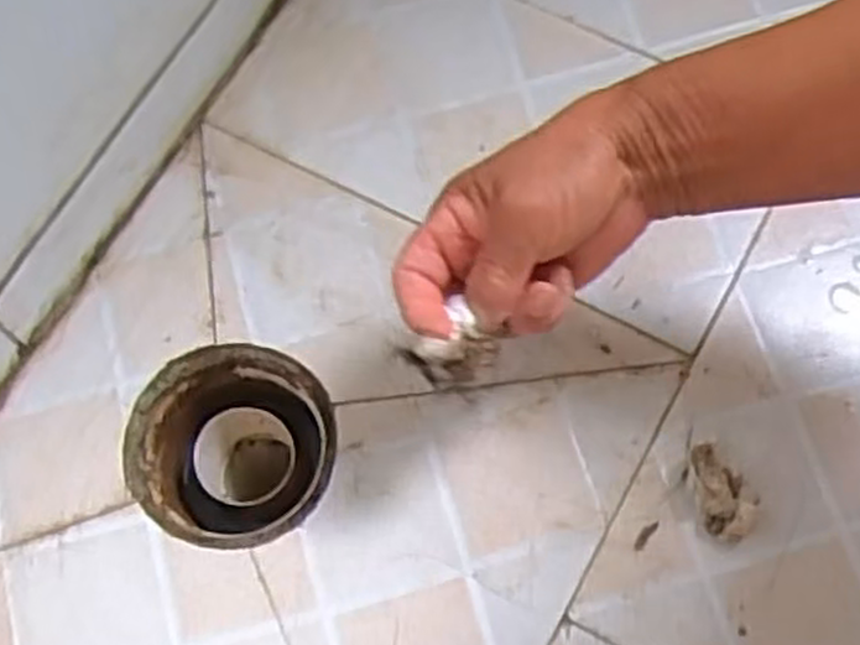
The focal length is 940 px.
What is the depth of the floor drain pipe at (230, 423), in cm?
52.3
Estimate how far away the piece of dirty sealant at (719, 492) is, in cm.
44.9
